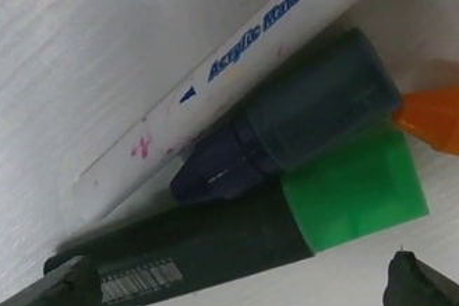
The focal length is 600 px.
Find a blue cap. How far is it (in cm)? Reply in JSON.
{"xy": [331, 95], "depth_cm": 13.1}
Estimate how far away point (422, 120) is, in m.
0.14
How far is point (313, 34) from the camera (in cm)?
13.5
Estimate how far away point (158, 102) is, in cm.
14.9
